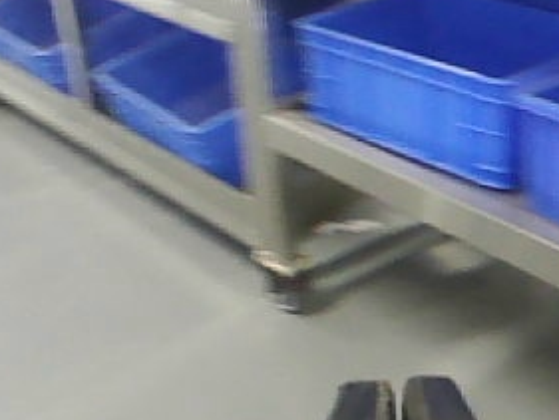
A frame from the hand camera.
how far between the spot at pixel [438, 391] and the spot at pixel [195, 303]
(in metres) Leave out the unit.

1.73

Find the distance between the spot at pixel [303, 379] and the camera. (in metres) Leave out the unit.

1.62

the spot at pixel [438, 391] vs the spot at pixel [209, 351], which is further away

spot at pixel [209, 351]

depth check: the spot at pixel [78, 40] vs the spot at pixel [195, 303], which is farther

spot at pixel [78, 40]

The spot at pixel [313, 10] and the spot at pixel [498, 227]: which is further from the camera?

spot at pixel [313, 10]

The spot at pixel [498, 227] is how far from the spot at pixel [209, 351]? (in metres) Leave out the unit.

0.65

